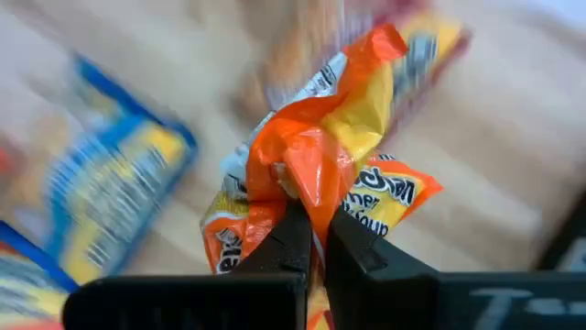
(1) What is the direct line distance between the orange-red packet @ [320, 174] and the point at [346, 279]?
Solution: About 0.033 m.
(2) What is the direct line distance between the point at [493, 228] and the point at [169, 53]?
Solution: About 0.295 m.
(3) What is the direct line distance between the point at [317, 233] and the point at [495, 58]?
Solution: About 0.228 m.
(4) What is the direct line distance between the point at [153, 162] and the point at [68, 79]?
Solution: About 0.122 m.
(5) Which of the point at [493, 228] and the orange-red packet @ [320, 174] is at the front, depth-wise?
Solution: The orange-red packet @ [320, 174].
(6) The point at [317, 233] is how far from the camera?
Solution: About 0.086 m.
